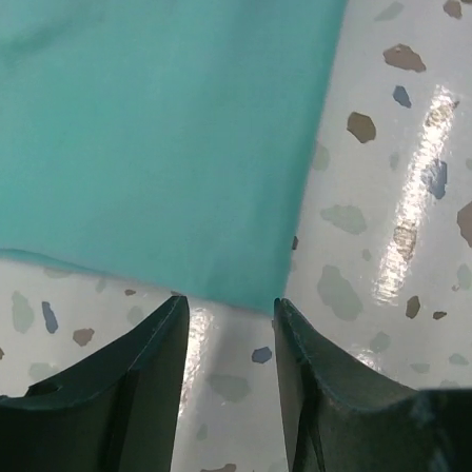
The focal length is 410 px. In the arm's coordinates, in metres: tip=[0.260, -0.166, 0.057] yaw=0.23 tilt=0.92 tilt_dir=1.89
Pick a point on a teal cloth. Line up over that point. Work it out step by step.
Teal cloth: at (121, 130)
Spot straight below the gripper: (245, 298)
Offset right in the image ≈ -0.057 m
Offset up in the image ≈ 0.078 m
Image right, in the arm's axes = (cos(yaw), sin(yaw)) = (cos(0.23), sin(0.23)) = (0.974, 0.228)
Image up, in the arm's axes = (-sin(yaw), cos(yaw)) = (-0.228, 0.974)
Move = offset right × image right + offset up × image up = -0.057 × (0.974, 0.228) + 0.078 × (-0.228, 0.974) = (-0.073, 0.063) m
New position = tip + move = (0.260, -0.166) + (-0.073, 0.063) = (0.187, -0.103) m
Length of the move = √((-0.073)² + 0.063²) = 0.096 m
Lined up before the move (within 0.02 m)? 0.096 ≥ 0.02, so no
